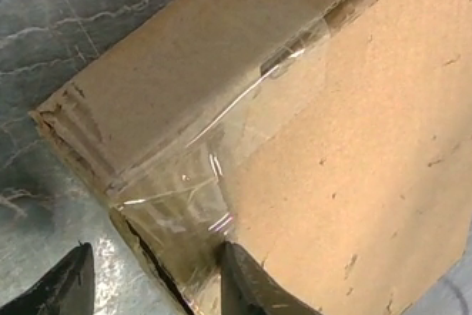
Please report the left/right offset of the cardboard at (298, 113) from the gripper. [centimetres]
right 3.4 centimetres
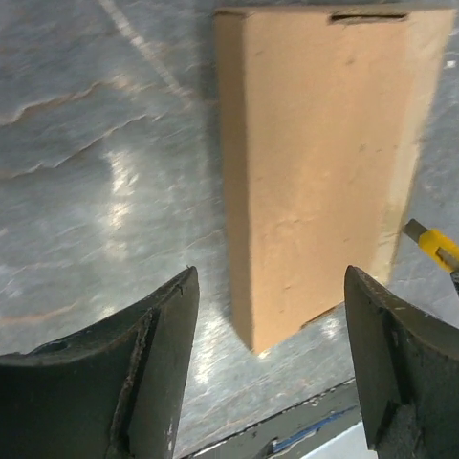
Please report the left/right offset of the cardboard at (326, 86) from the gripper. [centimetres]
right 2.6 centimetres
